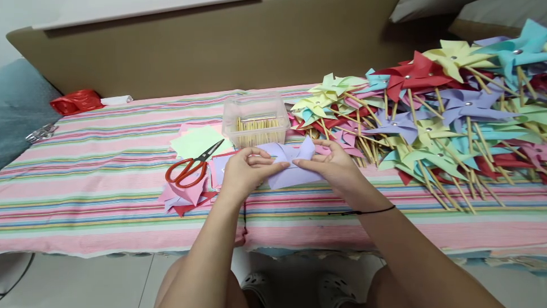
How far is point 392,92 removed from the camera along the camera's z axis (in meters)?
0.408

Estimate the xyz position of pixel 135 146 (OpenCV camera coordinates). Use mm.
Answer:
(-422, -28, 488)

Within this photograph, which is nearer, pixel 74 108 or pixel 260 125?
pixel 260 125

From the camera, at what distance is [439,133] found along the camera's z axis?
0.422 metres

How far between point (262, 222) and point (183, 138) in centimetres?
37.2

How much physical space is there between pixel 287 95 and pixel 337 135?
0.276m

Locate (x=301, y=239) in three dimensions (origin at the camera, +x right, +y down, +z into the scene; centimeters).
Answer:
(4.7, 20.6, 37.2)

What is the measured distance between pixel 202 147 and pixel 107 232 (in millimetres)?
321

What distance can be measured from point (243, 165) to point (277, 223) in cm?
20.2

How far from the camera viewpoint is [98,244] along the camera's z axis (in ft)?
1.152

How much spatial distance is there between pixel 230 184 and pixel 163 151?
361 millimetres

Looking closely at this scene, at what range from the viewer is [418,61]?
1.248ft

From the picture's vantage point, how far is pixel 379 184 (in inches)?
17.72

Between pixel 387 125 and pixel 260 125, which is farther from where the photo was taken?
pixel 260 125

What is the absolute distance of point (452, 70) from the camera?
0.370m

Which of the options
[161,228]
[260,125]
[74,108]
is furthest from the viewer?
[74,108]

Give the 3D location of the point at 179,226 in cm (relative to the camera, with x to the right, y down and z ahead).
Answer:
(-19.5, 19.8, 36.6)

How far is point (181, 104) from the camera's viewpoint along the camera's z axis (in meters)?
0.649

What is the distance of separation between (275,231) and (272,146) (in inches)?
8.69

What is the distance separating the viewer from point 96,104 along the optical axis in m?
0.653

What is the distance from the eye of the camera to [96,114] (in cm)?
64.0

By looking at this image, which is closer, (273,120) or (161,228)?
(161,228)

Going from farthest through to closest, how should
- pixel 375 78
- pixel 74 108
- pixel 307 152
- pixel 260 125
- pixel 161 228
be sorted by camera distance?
1. pixel 74 108
2. pixel 260 125
3. pixel 375 78
4. pixel 161 228
5. pixel 307 152
